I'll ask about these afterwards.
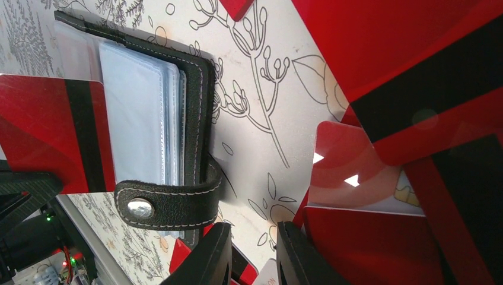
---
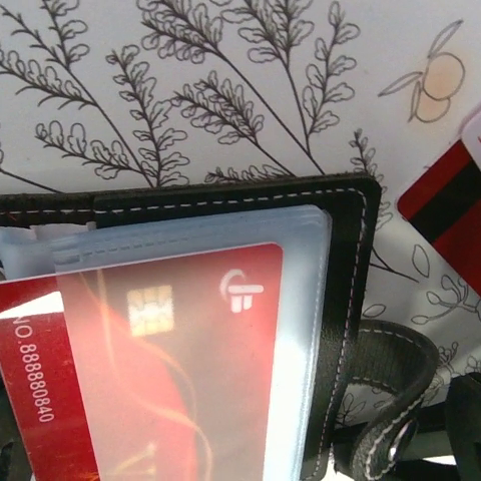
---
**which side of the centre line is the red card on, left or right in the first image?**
left

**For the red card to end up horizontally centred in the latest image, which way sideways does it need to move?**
right

